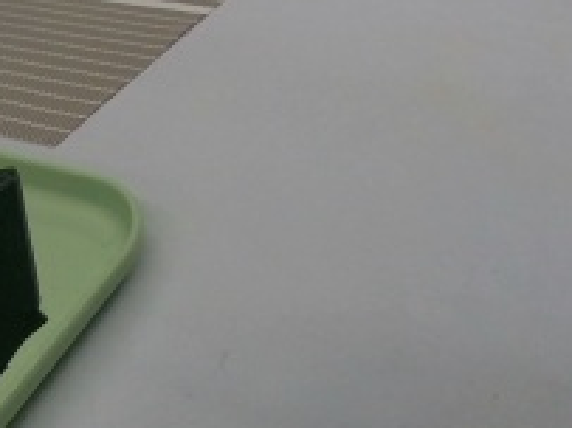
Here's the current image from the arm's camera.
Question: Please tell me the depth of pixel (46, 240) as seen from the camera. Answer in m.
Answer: 0.218

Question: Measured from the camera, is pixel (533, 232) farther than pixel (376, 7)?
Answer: No.

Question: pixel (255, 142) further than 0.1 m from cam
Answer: Yes.

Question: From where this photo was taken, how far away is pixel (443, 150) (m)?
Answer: 0.263

